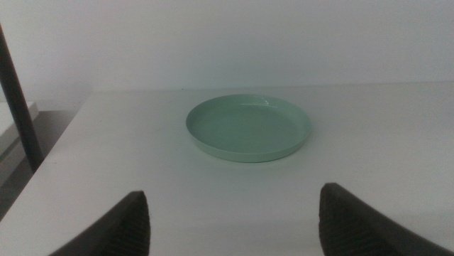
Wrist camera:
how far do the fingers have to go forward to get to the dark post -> Still 28.8 cm.
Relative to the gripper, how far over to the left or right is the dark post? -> Around 26.6 cm left.
